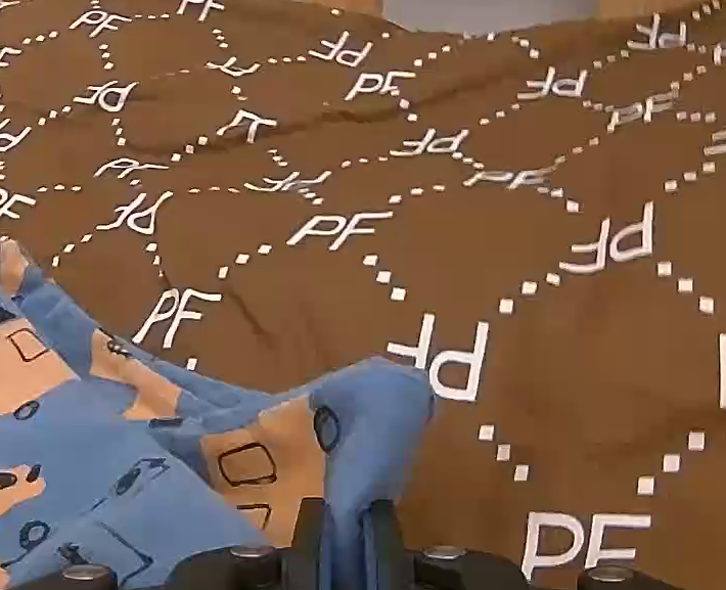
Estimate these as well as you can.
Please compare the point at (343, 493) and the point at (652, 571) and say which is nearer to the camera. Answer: point at (343, 493)
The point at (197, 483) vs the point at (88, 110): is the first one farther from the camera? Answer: Nope
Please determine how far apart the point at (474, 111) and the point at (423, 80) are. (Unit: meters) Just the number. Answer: 0.042
